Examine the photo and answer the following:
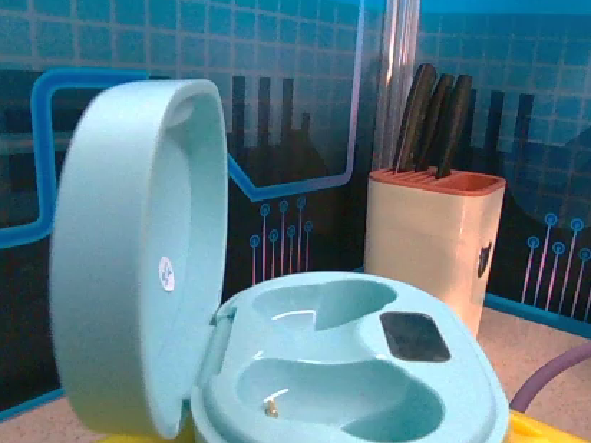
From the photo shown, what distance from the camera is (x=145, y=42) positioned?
0.57 m

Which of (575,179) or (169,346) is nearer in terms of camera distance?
(169,346)

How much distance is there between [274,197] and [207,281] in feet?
2.17

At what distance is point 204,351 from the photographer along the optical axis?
80 millimetres

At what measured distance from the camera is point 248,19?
662 millimetres

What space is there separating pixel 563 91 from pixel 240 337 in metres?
0.78

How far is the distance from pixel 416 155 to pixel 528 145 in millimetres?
237

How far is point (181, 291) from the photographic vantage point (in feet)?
0.30

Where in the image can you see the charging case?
[349,420]

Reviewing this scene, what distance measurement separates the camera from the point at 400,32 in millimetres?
853

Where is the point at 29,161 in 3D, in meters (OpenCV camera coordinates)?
(-0.232, -0.053, 0.509)

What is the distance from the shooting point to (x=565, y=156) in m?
0.74

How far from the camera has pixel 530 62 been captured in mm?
755

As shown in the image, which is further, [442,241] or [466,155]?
[466,155]

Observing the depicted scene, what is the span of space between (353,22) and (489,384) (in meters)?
0.80

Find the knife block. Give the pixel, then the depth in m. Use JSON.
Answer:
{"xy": [435, 234], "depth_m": 0.565}

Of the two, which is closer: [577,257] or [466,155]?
[577,257]

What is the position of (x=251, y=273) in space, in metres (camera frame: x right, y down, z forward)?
(-0.057, 0.070, 0.756)

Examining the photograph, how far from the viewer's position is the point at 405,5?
84.1 centimetres
